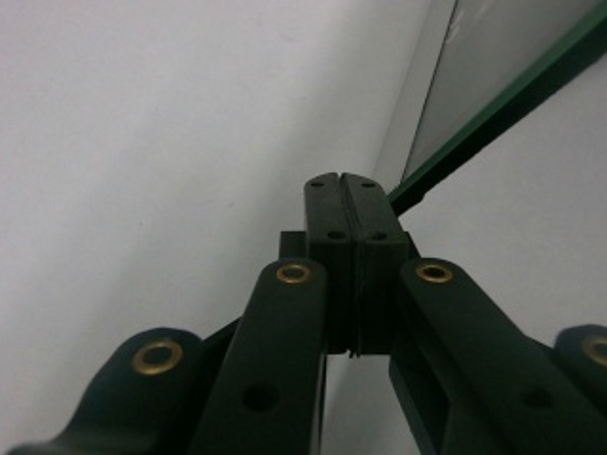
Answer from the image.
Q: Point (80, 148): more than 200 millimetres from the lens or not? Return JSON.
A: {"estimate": false}
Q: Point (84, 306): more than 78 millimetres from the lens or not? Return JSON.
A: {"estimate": true}
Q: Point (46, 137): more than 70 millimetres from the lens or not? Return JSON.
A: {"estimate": true}
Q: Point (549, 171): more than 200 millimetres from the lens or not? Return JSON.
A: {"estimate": false}
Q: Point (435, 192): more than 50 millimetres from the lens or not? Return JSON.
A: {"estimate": true}
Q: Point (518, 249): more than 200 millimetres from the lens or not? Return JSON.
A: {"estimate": false}
